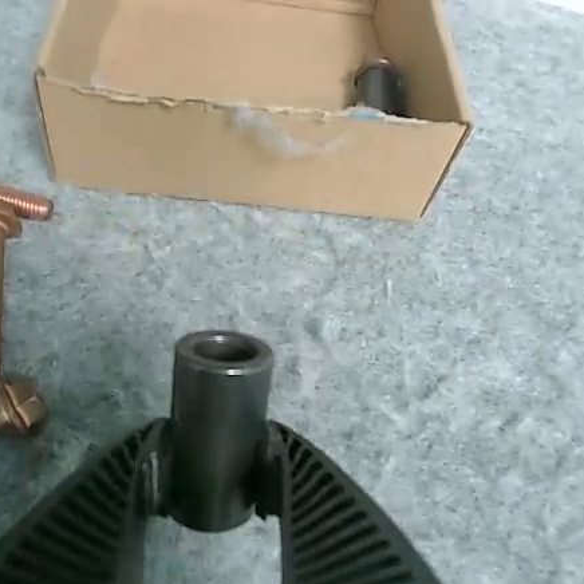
Work out how far the black sleeve at (223, 403) is from the camera's viewpoint. A rough figure will do.
115 mm
Planning a pinch grasp on the black sleeve at (223, 403): how wide is it? A rough figure will do.
18 mm
Need to know how long the black sleeve at (223, 403) is before moving on. A rough figure will do.
42 mm
